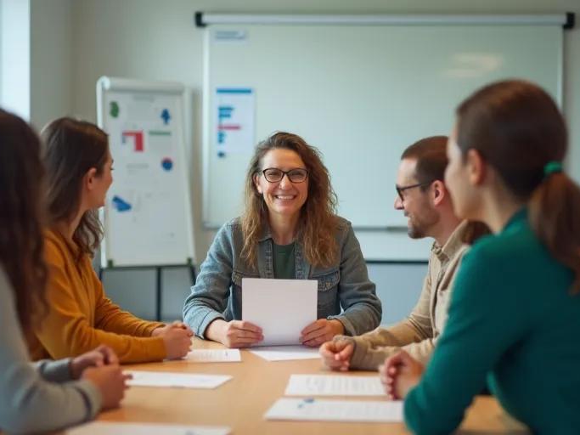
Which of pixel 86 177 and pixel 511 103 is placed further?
pixel 86 177

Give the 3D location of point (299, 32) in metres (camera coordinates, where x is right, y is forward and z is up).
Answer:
(0.06, 4.89, 1.12)

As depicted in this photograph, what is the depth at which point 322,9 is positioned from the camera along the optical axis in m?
4.91

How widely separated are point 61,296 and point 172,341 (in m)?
0.34

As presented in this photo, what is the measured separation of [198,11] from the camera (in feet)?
16.2

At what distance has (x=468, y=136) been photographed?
142 centimetres

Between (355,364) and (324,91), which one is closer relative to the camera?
(355,364)

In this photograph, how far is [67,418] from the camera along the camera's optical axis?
142cm

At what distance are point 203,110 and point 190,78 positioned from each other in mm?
209

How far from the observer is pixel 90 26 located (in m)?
5.00

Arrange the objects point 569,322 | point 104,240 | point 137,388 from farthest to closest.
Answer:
point 104,240
point 137,388
point 569,322

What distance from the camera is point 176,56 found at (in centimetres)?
496

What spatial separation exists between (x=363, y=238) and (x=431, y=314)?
264 centimetres

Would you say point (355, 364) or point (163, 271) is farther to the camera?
point (163, 271)

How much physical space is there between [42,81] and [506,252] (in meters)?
3.80

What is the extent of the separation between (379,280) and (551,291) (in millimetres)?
3572

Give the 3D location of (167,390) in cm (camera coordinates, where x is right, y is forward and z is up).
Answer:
(-27, 180, -39)

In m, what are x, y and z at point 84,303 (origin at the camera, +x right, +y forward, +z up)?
(-0.55, 2.13, -0.23)

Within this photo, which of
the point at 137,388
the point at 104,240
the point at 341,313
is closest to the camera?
the point at 137,388

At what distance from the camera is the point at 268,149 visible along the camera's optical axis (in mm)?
2804

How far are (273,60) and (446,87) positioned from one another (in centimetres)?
106

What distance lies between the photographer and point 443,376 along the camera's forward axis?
4.45 feet

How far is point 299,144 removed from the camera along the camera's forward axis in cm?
281
